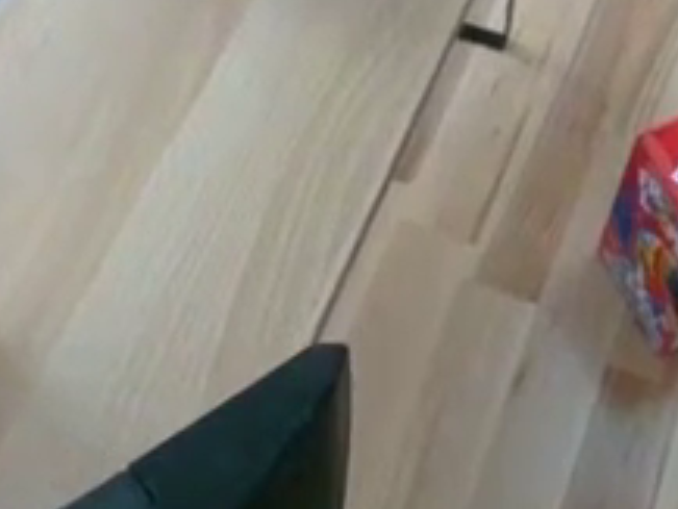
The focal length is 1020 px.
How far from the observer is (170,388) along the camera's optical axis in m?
0.385

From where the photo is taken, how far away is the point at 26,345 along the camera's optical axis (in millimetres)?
396

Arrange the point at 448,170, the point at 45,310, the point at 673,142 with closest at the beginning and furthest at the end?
1. the point at 45,310
2. the point at 673,142
3. the point at 448,170

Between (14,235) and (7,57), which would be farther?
(7,57)

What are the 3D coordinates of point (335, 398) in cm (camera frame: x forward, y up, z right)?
(9.5, -1.3, 0.0)

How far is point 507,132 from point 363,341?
155mm

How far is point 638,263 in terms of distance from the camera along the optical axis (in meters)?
0.504

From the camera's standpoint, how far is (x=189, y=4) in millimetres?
460

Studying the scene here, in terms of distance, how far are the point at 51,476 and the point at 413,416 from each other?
0.673ft

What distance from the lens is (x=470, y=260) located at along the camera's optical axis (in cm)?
56.0

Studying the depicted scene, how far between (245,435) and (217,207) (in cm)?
33.7

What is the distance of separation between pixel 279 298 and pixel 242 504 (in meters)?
0.326

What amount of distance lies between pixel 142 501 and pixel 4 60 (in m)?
0.414

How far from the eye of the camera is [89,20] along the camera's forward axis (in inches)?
18.10

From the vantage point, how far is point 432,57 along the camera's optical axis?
441 mm

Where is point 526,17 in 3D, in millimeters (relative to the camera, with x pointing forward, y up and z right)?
(629, 151, 120)

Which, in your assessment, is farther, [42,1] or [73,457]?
[42,1]

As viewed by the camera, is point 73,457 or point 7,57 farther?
point 7,57

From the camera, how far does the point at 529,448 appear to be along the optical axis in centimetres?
51.2

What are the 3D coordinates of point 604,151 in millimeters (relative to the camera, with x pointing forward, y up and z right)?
(583, 61, 158)

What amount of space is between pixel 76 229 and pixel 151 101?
6.5cm

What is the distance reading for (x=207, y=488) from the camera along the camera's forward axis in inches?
2.90

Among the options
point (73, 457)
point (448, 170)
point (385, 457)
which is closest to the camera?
point (73, 457)
